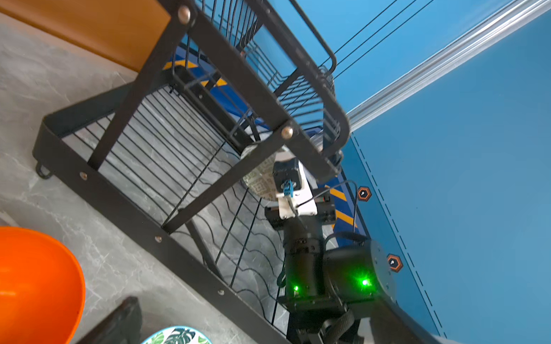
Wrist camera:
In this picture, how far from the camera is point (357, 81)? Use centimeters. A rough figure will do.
67
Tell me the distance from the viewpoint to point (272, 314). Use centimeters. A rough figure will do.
41
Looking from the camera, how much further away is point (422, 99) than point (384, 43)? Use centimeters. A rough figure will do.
12
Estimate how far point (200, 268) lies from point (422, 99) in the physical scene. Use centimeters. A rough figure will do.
72
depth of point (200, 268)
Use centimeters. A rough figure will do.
27
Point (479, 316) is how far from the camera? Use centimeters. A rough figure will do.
57
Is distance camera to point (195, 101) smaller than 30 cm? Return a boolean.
false
